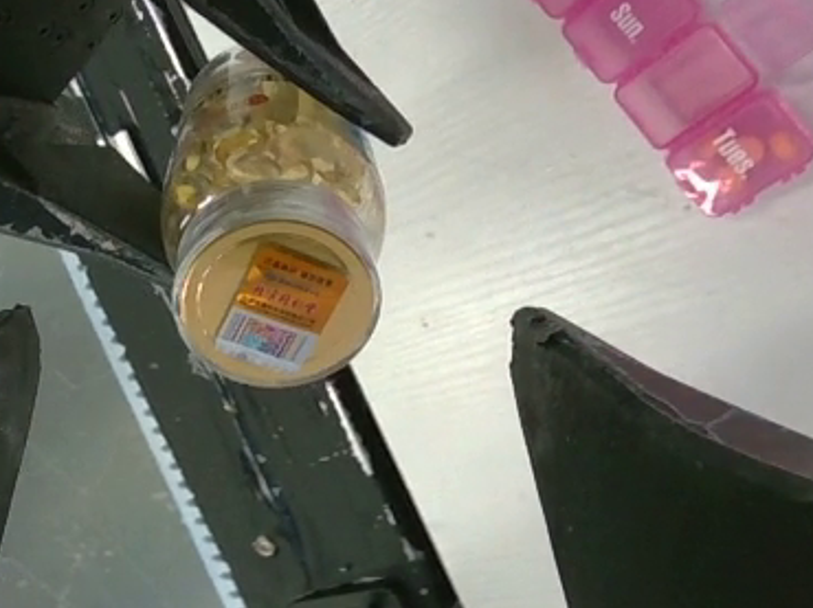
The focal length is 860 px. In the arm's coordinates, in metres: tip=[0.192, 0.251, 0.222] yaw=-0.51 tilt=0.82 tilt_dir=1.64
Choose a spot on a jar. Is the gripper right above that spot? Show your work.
Jar: pixel (275, 203)
Going straight down, the gripper lands at: (308, 306)
Error right in the image ≈ -0.007 m
Error up in the image ≈ 0.019 m
Image right, in the arm's axes = (cos(yaw), sin(yaw)) = (cos(-0.51), sin(-0.51)) = (0.873, -0.488)
Image up, in the arm's axes = (-sin(yaw), cos(yaw)) = (0.488, 0.873)
Move = error right · image right + error up · image up = -0.007 · (0.873, -0.488) + 0.019 · (0.488, 0.873) = (0.003, 0.020) m
Goal = tip + move = (0.192, 0.251) + (0.003, 0.020) = (0.195, 0.271) m
Distance to move = √(0.003² + 0.020²) = 0.02022 m
Lined up (within 0.02 m)? 0.02022 ≥ 0.02, so no
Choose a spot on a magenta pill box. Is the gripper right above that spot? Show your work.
Magenta pill box: pixel (691, 66)
Going straight down, the gripper lands at: (308, 306)
Error right in the image ≈ 0.046 m
Error up in the image ≈ 0.039 m
Image right, in the arm's axes = (cos(yaw), sin(yaw)) = (cos(-0.51), sin(-0.51)) = (0.873, -0.488)
Image up, in the arm's axes = (-sin(yaw), cos(yaw)) = (0.488, 0.873)
Move = error right · image right + error up · image up = 0.046 · (0.873, -0.488) + 0.039 · (0.488, 0.873) = (0.059, 0.012) m
Goal = tip + move = (0.192, 0.251) + (0.059, 0.012) = (0.251, 0.263) m
Distance to move = √(0.059² + 0.012²) = 0.060 m
Lined up (within 0.02 m)? 0.060 ≥ 0.02, so no
